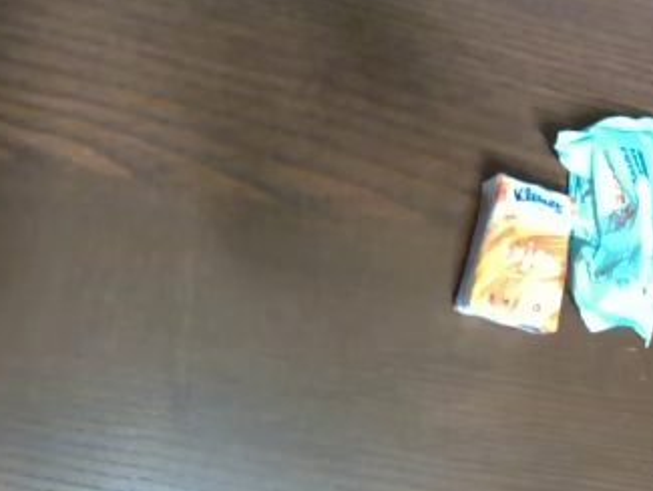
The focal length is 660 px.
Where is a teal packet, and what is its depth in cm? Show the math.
Location: (613, 155)
Endpoints: (604, 328), (615, 117)
Size in the image = √((615 - 604)² + (328 - 117)²) = 211 px
True size ≈ 11.3 cm
Distance from the camera = focal length · true size / size in the image = 660 · 11.3 / 211 = 35.3 cm
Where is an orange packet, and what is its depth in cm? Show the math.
Location: (515, 274)
Endpoints: (504, 325), (536, 186)
Size in the image = √((536 - 504)² + (325 - 186)²) = 143 px
True size ≈ 7.4 cm
Distance from the camera = focal length · true size / size in the image = 660 · 7.4 / 143 = 34.2 cm
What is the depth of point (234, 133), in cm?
35.0
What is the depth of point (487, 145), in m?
0.370
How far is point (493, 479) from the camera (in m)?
0.360
